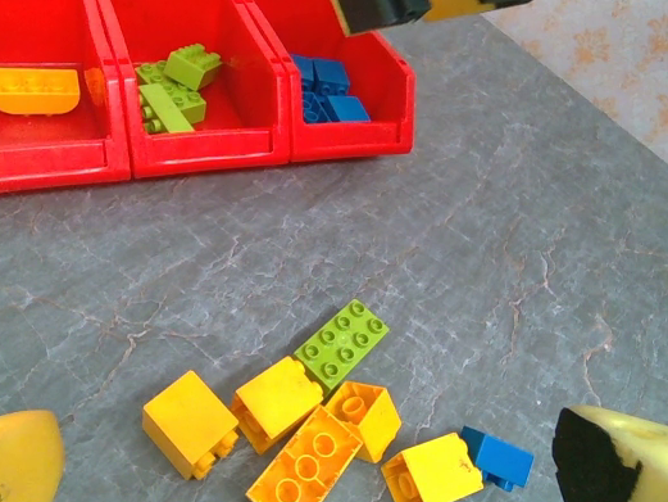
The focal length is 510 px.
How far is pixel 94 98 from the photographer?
36.4 centimetres

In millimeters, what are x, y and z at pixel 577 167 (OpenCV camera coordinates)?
(269, -93, 577)

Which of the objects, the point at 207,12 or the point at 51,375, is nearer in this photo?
the point at 51,375

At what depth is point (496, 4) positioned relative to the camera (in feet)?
1.038

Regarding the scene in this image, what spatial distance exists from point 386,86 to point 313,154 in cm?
10.8

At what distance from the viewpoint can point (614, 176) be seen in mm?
588

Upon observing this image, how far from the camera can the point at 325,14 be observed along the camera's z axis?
0.495 metres

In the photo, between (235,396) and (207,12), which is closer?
(235,396)

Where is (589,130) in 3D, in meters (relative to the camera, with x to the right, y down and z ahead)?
(0.313, -0.148, 0.640)

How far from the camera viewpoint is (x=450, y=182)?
489mm

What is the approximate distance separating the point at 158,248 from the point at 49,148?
94mm

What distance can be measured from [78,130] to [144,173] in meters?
0.087

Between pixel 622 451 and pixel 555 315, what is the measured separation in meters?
0.373

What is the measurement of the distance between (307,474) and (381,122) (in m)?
0.289

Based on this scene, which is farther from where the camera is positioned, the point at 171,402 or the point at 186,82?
the point at 186,82

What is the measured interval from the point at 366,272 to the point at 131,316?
172 millimetres

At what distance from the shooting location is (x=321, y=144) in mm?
406

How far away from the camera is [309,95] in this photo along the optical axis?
1.520 feet

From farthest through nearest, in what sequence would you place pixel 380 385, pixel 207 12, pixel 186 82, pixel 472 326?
pixel 207 12 → pixel 186 82 → pixel 472 326 → pixel 380 385

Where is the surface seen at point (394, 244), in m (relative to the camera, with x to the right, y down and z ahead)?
(0.048, -0.005, 0.415)

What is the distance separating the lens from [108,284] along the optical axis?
0.314 metres

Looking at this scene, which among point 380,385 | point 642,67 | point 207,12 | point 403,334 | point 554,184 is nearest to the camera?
point 380,385

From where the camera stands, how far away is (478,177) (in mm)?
508
